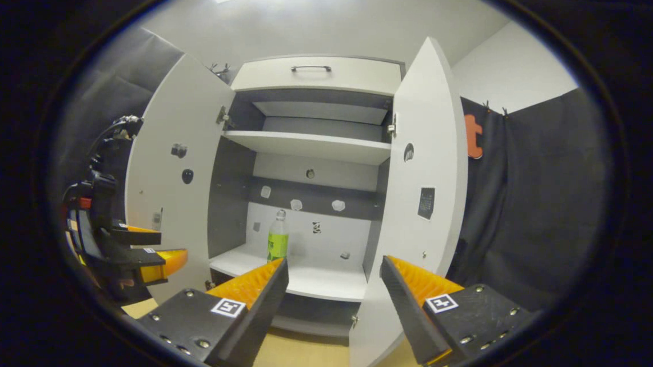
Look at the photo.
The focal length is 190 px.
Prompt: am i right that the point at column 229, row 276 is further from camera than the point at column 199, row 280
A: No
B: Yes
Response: B: Yes

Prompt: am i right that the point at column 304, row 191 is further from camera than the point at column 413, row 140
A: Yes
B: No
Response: A: Yes

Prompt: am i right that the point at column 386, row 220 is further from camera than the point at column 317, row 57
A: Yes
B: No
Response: B: No

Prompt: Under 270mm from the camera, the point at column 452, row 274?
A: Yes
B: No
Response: B: No

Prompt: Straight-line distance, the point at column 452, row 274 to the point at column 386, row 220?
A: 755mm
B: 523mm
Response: A: 755mm

